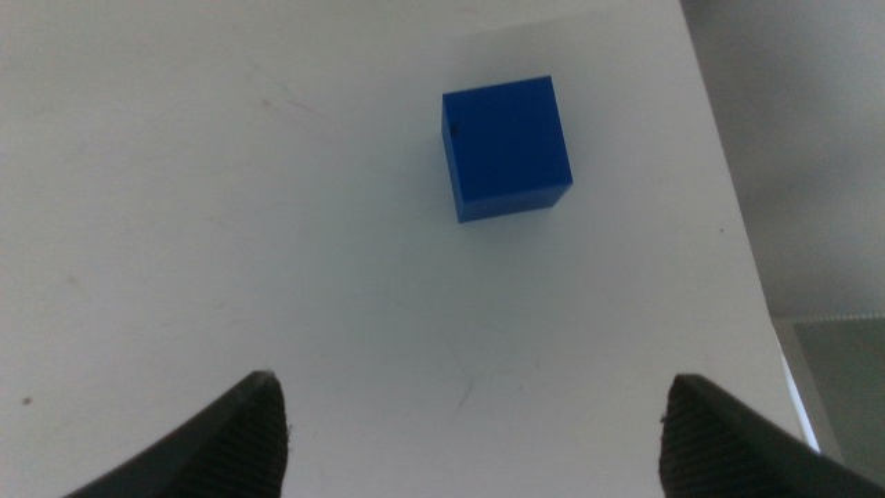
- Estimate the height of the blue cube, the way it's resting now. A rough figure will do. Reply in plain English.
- The blue cube stands 5 centimetres high.
